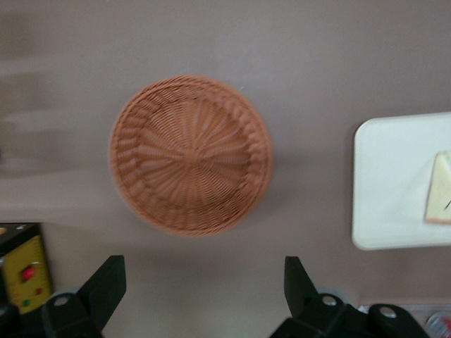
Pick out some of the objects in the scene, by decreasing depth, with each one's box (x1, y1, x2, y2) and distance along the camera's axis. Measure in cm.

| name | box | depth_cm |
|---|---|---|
| yellow black box | [0, 223, 53, 315] | 54.3 |
| brown wicker basket | [110, 75, 272, 236] | 53.0 |
| white cutting board | [352, 112, 451, 250] | 52.7 |

